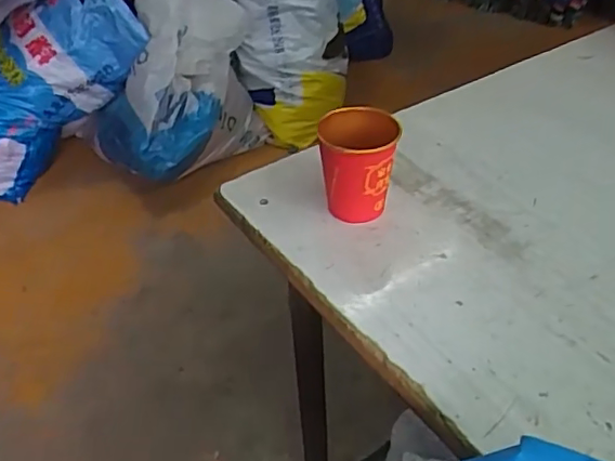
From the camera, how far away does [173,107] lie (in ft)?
5.501

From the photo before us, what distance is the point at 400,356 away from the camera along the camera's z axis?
0.453m

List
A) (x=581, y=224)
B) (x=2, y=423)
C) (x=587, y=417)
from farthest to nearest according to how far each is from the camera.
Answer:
(x=2, y=423)
(x=581, y=224)
(x=587, y=417)

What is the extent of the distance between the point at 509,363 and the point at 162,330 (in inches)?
42.19

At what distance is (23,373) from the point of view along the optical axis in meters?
1.347

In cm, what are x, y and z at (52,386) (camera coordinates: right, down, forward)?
(-55.6, 34.1, 134.8)

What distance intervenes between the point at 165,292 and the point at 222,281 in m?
0.142

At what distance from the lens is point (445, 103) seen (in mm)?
711

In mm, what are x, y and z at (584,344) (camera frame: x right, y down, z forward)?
(199, 82, 445)

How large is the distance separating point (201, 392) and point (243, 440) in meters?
0.142

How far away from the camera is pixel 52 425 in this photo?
129.8cm

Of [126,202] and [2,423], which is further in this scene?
[126,202]

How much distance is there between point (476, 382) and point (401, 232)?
16.4 cm

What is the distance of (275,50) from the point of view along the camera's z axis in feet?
6.138

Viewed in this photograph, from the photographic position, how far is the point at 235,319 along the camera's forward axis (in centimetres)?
138.8

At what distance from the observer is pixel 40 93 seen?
1.675 metres

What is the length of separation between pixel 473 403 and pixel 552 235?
0.643ft

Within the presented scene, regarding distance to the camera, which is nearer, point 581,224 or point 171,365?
point 581,224

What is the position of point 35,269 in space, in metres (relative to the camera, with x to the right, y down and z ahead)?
(-0.693, 0.101, 1.574)

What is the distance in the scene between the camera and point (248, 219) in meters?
0.571

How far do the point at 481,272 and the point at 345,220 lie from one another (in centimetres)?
12.9

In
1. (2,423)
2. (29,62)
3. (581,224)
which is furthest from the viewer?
(29,62)

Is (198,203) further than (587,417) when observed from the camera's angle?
Yes
